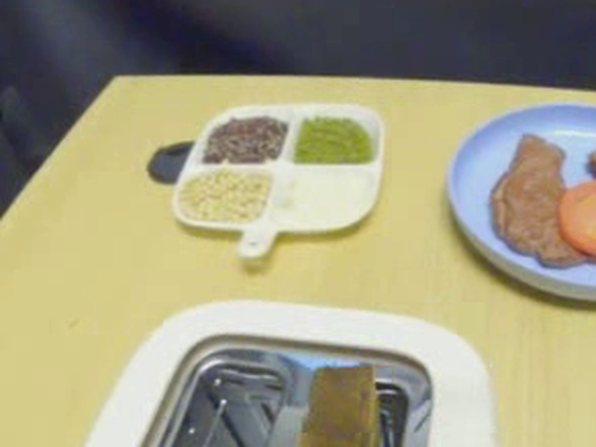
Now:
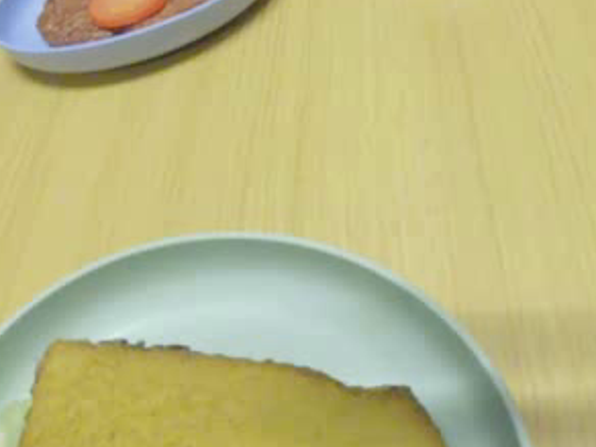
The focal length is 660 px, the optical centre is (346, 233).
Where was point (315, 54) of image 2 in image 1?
out of view
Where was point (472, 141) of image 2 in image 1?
out of view
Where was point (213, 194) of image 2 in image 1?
out of view
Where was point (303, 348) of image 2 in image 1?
out of view
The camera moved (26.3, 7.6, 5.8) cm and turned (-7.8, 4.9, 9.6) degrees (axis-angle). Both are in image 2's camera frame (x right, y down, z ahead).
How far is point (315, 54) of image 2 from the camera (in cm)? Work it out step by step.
In image 1: out of view, so can't triangulate
Depth ~ 34.3 cm
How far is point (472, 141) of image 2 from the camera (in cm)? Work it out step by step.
In image 1: out of view, so can't triangulate
Depth ~ 28.6 cm
